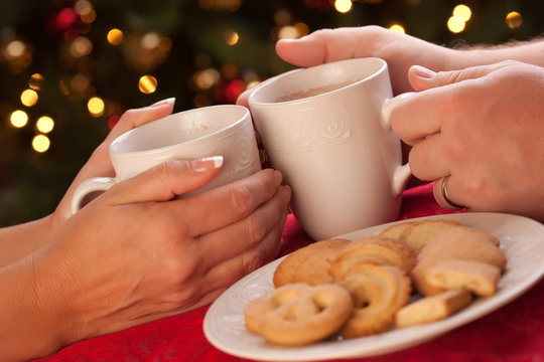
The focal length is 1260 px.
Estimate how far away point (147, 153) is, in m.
0.722
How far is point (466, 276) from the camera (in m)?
0.593
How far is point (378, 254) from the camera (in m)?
0.627
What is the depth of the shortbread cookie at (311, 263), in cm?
65.0
